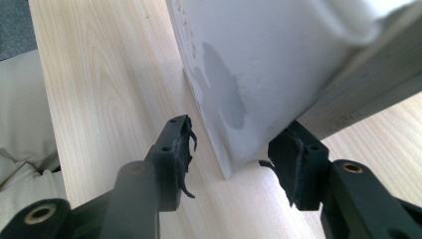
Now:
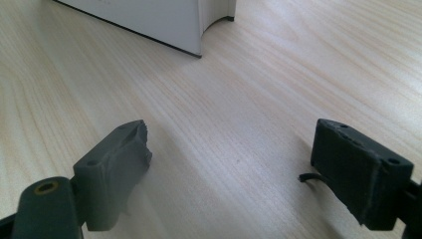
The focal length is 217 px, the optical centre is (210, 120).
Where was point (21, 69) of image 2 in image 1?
[129, 101]
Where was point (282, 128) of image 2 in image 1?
[251, 173]
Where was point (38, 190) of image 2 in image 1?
on the gripper
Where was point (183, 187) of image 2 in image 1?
[196, 188]
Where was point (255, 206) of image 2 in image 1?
[225, 206]
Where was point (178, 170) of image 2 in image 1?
[196, 180]
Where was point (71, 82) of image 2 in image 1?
[152, 116]
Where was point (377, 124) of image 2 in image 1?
hidden
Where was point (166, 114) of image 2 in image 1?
[197, 149]
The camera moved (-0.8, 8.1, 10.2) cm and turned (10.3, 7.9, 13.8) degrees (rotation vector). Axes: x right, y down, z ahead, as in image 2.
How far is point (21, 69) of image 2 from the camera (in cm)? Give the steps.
Match in image 1: (129, 101)
Lens distortion: small
Corrected for the turn = (129, 101) rotated by (-10.3, -7.9, -13.8) degrees = (95, 165)
Parallax in y = 165 − 69 = 96 px
Pixels from centre = 165 − 120 = 45 px
Depth = (focal length × move down − pixels from centre × move ahead) ÷ parallax = (217 × 8.1 − 45 × 10.2) ÷ 96 = (1757.7 − 459) ÷ 96 = 1298.7 ÷ 96 = 13.5 cm
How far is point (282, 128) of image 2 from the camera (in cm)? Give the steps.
Match in image 1: (251, 173)
Lens distortion: small
Corrected for the turn = (251, 173) rotated by (-10.3, -7.9, -13.8) degrees = (239, 206)
Parallax in y = 206 − 128 = 78 px
Pixels from centre = 206 − 120 = 86 px
Depth = (focal length × move down − pixels from centre × move ahead) ÷ parallax = (217 × 8.1 − 86 × 10.2) ÷ 78 = (1757.7 − 877.2) ÷ 78 = 880.5 ÷ 78 = 11.3 cm
